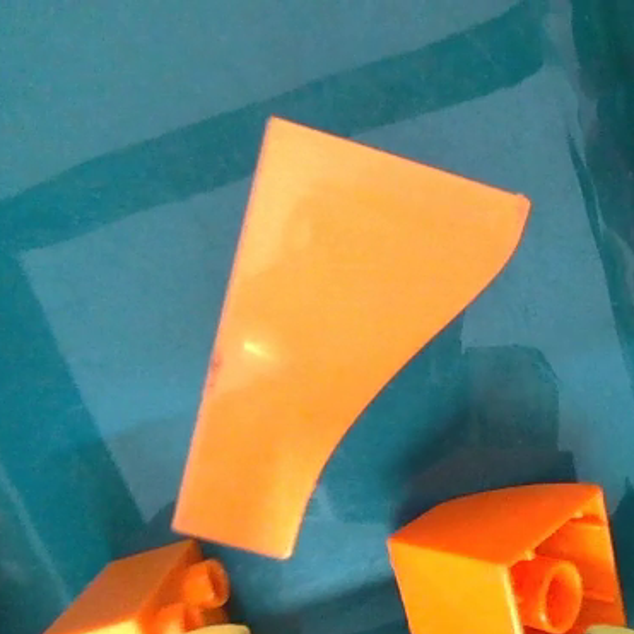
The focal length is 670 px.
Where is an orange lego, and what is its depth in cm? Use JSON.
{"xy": [504, 573], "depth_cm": 10.7}
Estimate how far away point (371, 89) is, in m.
0.118
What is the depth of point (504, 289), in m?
0.127
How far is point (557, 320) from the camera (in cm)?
12.8
